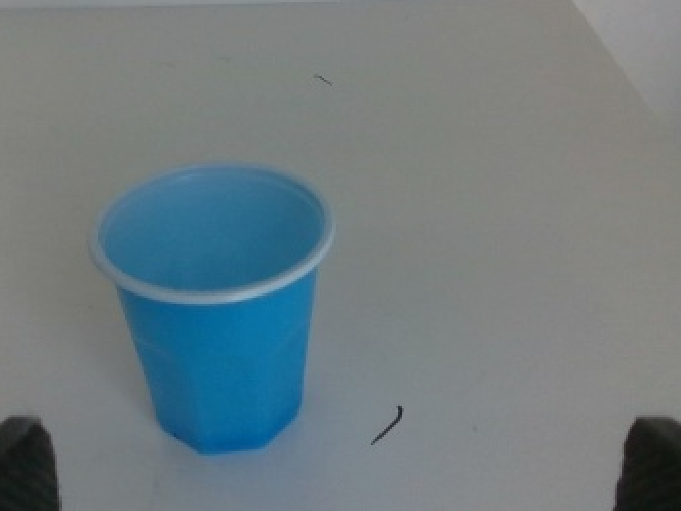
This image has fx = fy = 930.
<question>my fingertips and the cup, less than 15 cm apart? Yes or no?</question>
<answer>no</answer>
